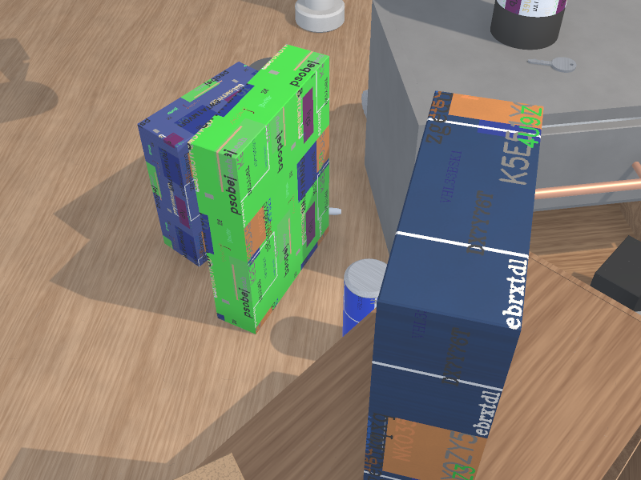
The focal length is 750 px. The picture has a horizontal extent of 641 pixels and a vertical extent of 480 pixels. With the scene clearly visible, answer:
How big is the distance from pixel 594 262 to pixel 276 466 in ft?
1.991

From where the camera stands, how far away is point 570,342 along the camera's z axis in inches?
20.75

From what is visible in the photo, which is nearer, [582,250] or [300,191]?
[300,191]

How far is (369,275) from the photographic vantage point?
2.502ft

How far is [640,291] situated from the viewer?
787mm

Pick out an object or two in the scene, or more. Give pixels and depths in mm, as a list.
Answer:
- box (264,184): 759 mm
- key (558,64): 797 mm

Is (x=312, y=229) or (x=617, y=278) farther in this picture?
(x=312, y=229)

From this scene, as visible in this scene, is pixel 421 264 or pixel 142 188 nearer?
pixel 421 264

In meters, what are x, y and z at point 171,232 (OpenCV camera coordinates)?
(-0.190, -0.010, 0.947)

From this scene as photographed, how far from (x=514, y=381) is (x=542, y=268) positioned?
4.31 inches

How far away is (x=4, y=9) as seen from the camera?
140.6cm

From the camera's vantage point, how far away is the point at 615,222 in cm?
97.9

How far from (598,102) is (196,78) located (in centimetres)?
70.3

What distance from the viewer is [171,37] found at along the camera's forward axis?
4.377 ft

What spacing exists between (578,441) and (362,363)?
0.148 meters

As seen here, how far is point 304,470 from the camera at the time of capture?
0.461 meters

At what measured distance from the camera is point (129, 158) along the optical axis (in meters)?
1.101

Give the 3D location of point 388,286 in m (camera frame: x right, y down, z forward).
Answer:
(0.028, 0.019, 0.306)
